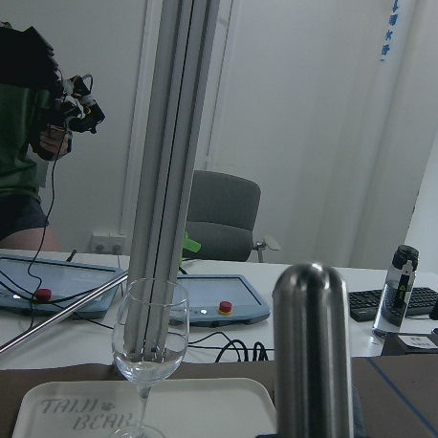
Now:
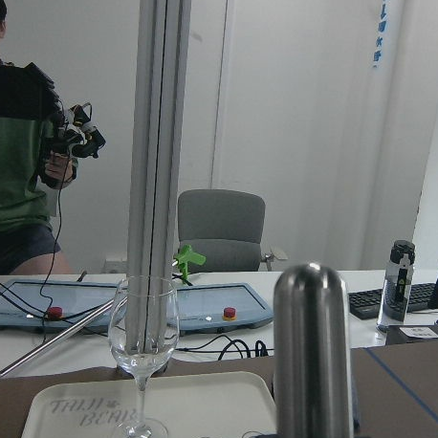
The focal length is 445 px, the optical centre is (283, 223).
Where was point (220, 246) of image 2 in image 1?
[212, 230]
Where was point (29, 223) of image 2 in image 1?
[17, 194]
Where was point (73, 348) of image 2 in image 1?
[61, 334]
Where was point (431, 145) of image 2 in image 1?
[433, 146]
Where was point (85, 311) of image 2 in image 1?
[76, 295]
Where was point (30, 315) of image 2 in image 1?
[16, 295]
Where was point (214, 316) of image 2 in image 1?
[209, 308]
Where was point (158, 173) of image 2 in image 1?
[172, 164]
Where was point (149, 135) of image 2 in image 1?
[167, 123]
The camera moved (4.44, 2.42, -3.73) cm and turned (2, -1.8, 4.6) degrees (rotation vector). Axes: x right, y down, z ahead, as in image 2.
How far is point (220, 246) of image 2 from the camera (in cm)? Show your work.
Match in image 1: (212, 230)
Lens distortion: small
With the camera's turn undone = (212, 230) rotated by (-2, 1.8, -4.6) degrees = (228, 251)
Shift in x = 228 - 220 = 8 px, too small to triangulate
Estimated depth ≈ 240.7 cm
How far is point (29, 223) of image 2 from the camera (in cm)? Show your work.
Match in image 1: (17, 194)
Lens distortion: small
With the camera's turn undone = (17, 194) rotated by (-2, 1.8, -4.6) degrees = (35, 230)
Shift in y = 230 - 223 = 7 px, too small to triangulate
Estimated depth ≈ 153.7 cm
